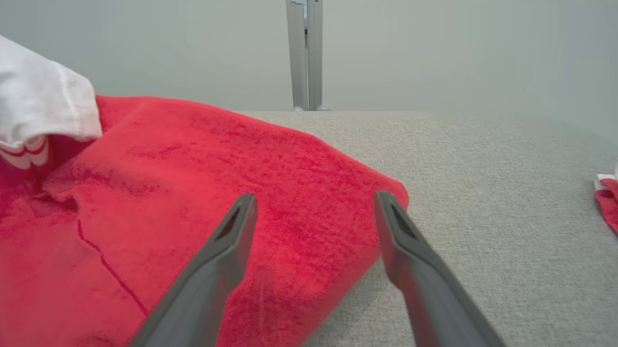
closer: the spot at <525, 286> or the spot at <462, 53>: the spot at <525, 286>
shallower of the spot at <141, 40> and the spot at <220, 275>: the spot at <220, 275>
depth at the spot at <434, 83>: 69.9 centimeters
sensor-to-spot at <169, 63> distance: 69.4 centimeters
direct distance the spot at <525, 286>–the spot at <462, 53>: 62.0 centimeters
the spot at <596, 57> depth (from camera): 64.1 centimeters
